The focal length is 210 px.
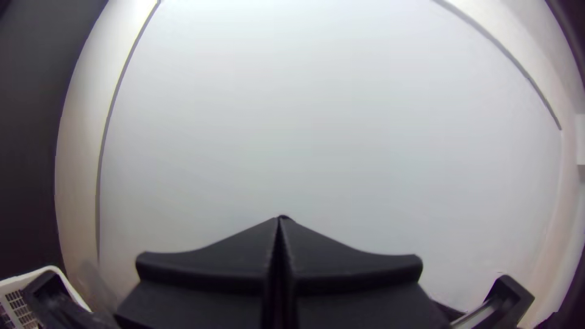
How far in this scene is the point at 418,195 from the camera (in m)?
0.384

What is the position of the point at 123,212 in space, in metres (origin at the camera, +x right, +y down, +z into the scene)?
(-0.475, 0.137, 0.509)

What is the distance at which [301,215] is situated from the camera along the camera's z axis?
42.6 centimetres

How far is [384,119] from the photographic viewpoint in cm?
39.3

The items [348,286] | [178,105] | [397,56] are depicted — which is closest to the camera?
[348,286]

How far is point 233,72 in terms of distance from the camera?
0.443 metres

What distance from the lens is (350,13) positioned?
1.300 ft

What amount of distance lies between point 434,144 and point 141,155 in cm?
73.0

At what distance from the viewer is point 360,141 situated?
0.404 meters

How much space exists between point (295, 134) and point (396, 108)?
22.9 cm

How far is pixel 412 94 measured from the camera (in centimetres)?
37.9

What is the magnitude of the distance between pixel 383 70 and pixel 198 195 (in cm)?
51.0

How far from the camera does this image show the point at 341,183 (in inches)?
16.23

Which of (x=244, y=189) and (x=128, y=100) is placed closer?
(x=244, y=189)

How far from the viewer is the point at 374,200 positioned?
0.402 m

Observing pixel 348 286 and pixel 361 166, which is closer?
pixel 348 286

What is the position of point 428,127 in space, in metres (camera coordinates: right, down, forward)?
(0.336, -0.091, 0.376)

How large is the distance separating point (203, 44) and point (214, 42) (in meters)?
0.035

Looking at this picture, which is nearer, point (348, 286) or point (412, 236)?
point (348, 286)

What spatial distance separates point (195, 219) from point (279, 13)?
1.800ft

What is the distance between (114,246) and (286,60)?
2.577 ft

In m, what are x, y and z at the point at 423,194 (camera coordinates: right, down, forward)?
(0.322, 0.058, 0.382)

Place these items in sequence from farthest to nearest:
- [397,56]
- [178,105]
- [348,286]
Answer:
[178,105]
[397,56]
[348,286]
